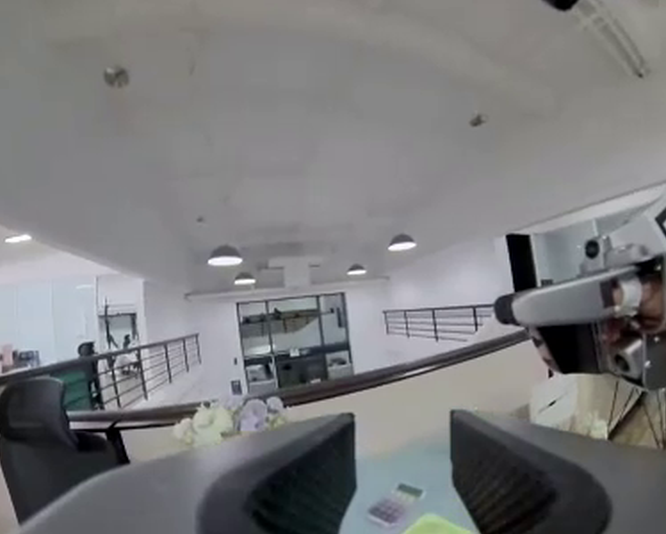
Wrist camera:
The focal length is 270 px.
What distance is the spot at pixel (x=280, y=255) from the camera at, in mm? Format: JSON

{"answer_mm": 7142}

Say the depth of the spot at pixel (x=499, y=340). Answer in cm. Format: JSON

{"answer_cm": 107.7}

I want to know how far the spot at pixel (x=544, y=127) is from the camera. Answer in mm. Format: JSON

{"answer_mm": 2849}

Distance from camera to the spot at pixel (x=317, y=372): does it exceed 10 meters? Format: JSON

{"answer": false}

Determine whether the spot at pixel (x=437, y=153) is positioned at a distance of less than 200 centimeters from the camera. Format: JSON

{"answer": false}

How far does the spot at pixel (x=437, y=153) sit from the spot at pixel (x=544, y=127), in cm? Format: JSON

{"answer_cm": 169.5}

